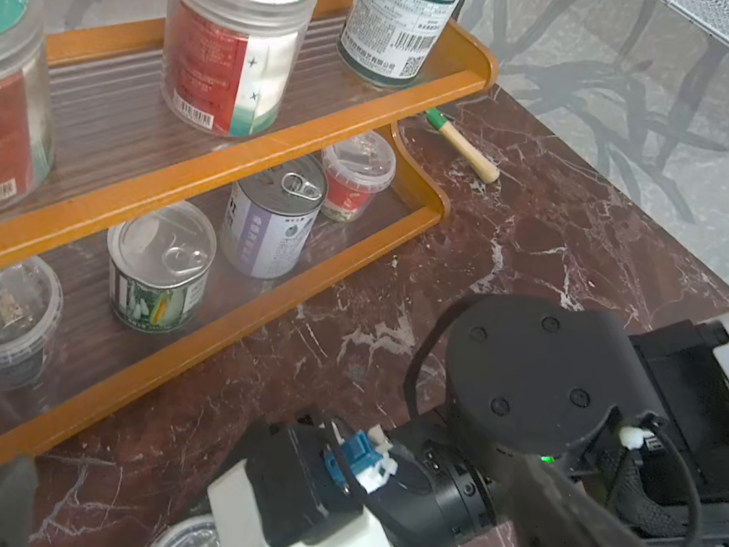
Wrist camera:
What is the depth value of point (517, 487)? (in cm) 10.5 centimeters
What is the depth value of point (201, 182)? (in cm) 25.9 centimeters
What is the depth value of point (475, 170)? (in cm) 64.6 centimeters
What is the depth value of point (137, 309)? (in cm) 32.6 centimeters
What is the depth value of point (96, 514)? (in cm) 29.6 centimeters
